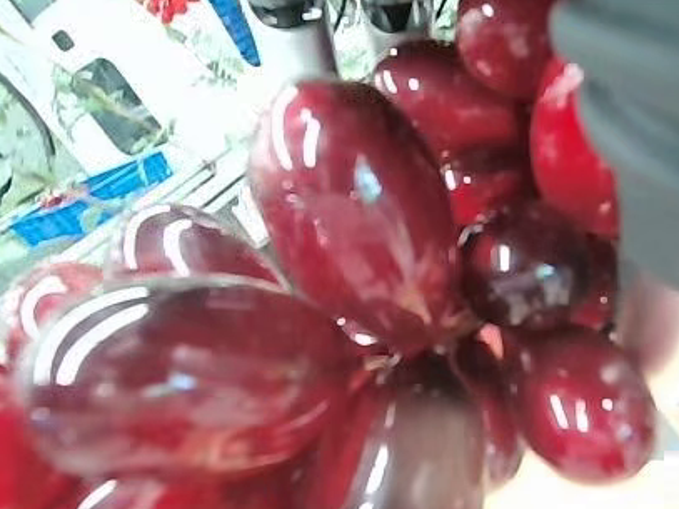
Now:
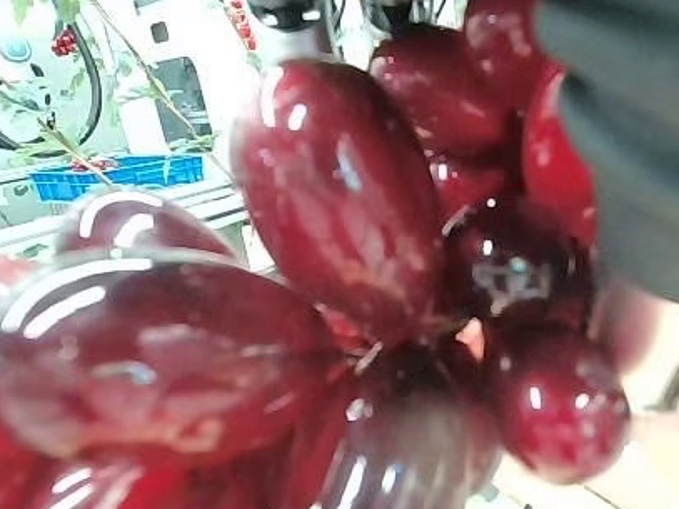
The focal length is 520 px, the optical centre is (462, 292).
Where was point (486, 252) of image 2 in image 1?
moved
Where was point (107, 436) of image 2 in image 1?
moved
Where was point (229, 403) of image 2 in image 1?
moved
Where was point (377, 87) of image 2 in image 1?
on the gripper
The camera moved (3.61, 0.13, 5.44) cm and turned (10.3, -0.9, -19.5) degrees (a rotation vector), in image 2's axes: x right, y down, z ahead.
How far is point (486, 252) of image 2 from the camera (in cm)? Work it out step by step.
Same point in image 1: it moved, so can't triangulate
Depth by eye ≈ 8.0 cm
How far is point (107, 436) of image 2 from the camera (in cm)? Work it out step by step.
Same point in image 1: it moved, so can't triangulate
Depth by eye ≈ 5.8 cm
